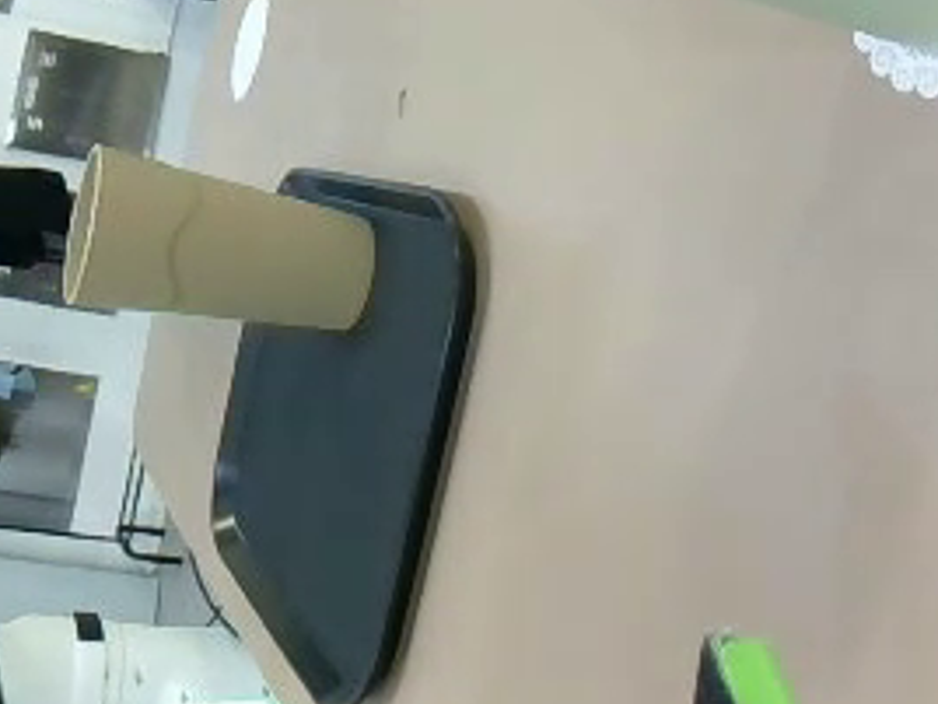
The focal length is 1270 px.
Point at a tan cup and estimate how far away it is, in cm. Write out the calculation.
Location: (166, 236)
Edge pixels: (74, 225), (373, 254)
Size in pixels = √((373 − 74)² + (254 − 225)²) = 300 px
True size ≈ 16.4 cm
Depth = focal length × true size ÷ size in pixels = 1270 × 16.4 ÷ 300 = 69.4 cm
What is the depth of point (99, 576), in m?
4.625
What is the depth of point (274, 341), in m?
0.840
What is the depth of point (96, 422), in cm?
459.1
